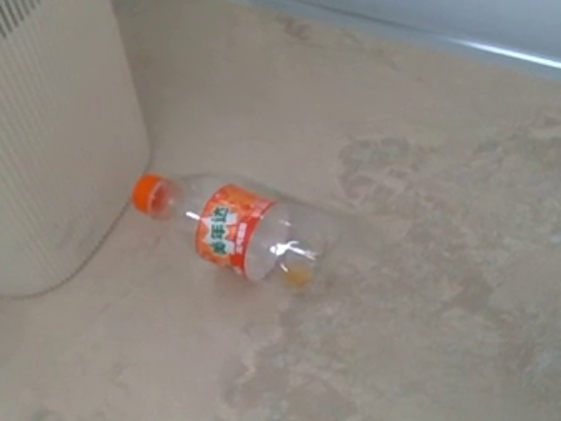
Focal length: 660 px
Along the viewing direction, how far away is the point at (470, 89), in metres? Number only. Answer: 0.581
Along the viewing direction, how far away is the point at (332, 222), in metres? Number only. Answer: 0.503
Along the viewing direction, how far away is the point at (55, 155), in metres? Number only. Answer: 0.420
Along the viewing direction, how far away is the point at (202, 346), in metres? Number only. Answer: 0.446
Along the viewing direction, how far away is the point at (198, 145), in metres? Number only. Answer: 0.576
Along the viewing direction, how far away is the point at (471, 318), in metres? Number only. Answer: 0.438
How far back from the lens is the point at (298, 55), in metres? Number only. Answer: 0.641
